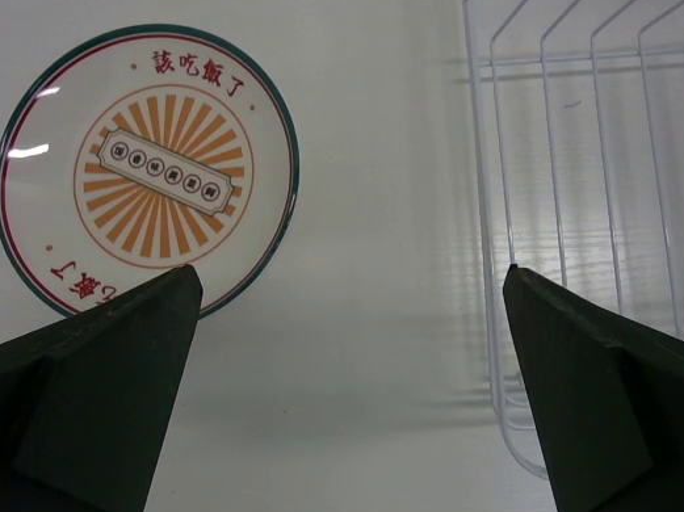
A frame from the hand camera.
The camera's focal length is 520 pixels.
1. How much left-right adjustment before the fingers are lined up with the rack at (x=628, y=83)?
right 17.6 cm
2. Looking down from my wrist, is the plate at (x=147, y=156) off to my left? Answer yes or no.
yes
3. What is the forward (approach-axis) distance from the jaw tips to the rack?
19.8 cm
4. What forward distance along the approach axis separates the fingertips from the plate?
17.1 cm
